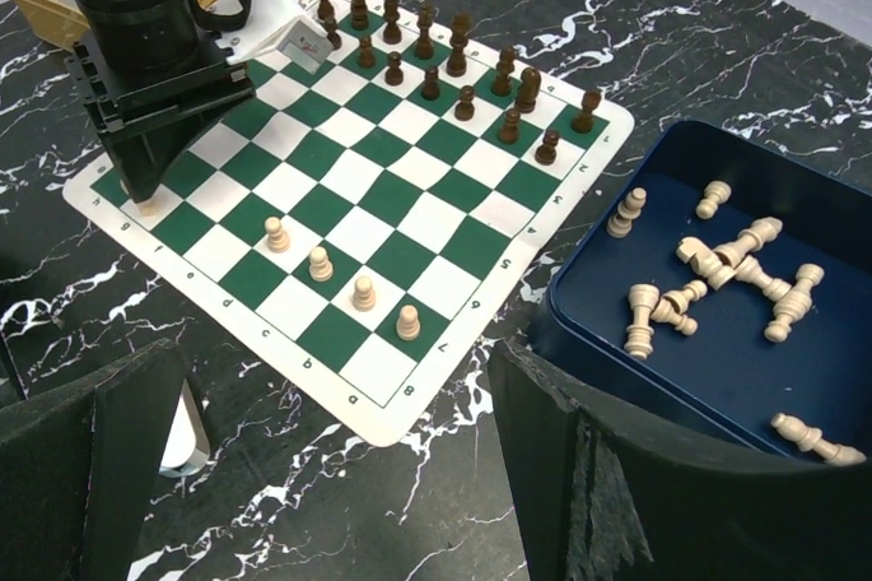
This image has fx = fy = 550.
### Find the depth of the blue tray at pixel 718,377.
about 33.5 cm

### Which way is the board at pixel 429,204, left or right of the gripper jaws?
right

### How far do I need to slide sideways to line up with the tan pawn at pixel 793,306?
right: 27.7 cm

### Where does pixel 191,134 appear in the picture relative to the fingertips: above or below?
above

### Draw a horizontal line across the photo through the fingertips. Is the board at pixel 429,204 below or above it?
above

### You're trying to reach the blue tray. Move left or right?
right

